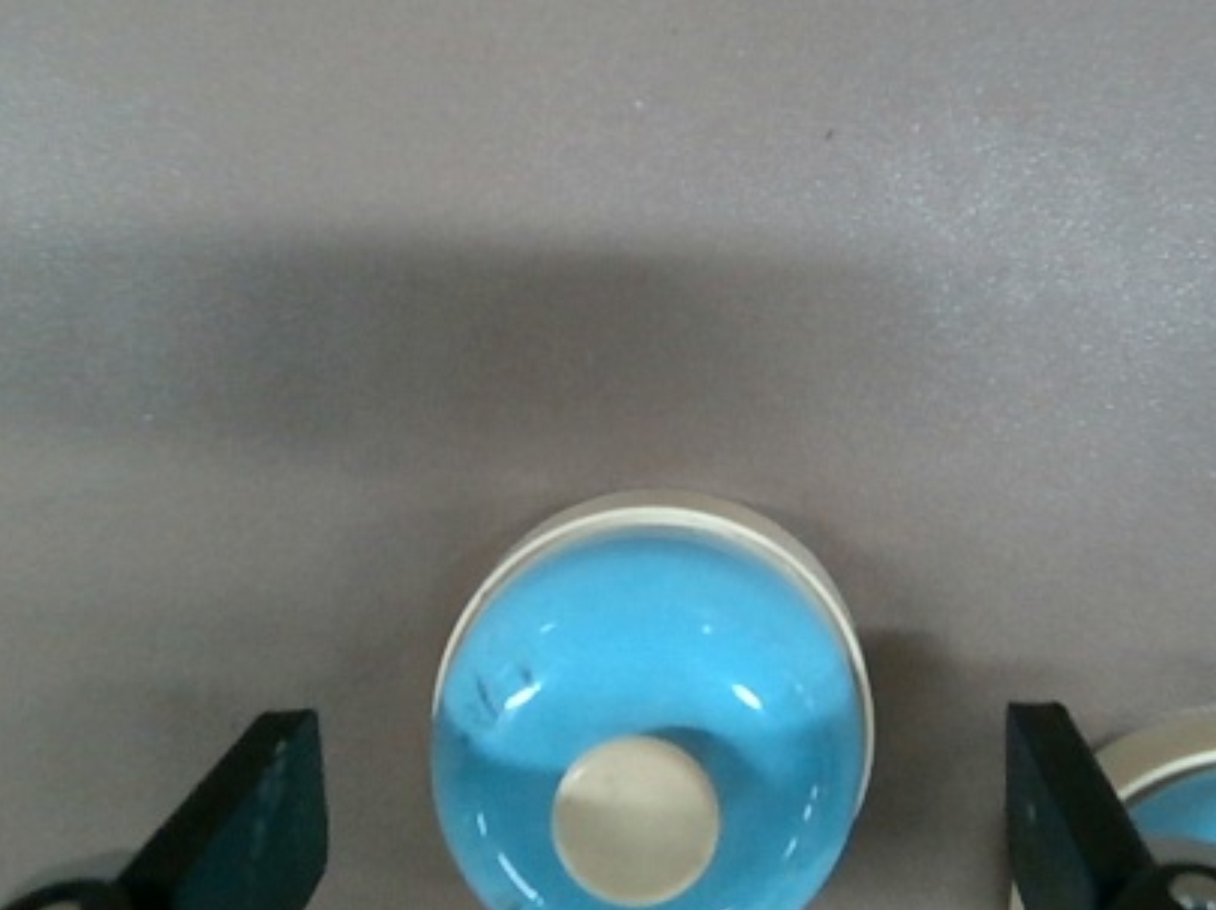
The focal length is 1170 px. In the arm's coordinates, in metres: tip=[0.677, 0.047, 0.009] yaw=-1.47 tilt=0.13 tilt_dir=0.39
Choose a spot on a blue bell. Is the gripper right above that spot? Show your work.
Blue bell: at (650, 773)
Spot straight below the gripper: (663, 728)
Offset right in the picture ≈ 0.002 m
Offset up in the picture ≈ 0.006 m, ignoring height (the point only appears below the landing spot because of the viewpoint)
Picture right, in the arm's axes = (cos(yaw), sin(yaw)) = (cos(-1.47), sin(-1.47)) = (0.101, -0.995)
Picture up, in the arm's axes = (-sin(yaw), cos(yaw)) = (0.995, 0.101)
Move = offset right * picture right + offset up * picture up = 0.002 * (0.101, -0.995) + 0.006 * (0.995, 0.101) = (0.006, -0.001) m
Goal = tip + move = (0.677, 0.047) + (0.006, -0.001) = (0.683, 0.046) m
Length of the move = sqrt(0.006^2 + (-0.001)^2) = 0.006 m
Lined up (within 0.02 m)? 0.006 < 0.02, so yes
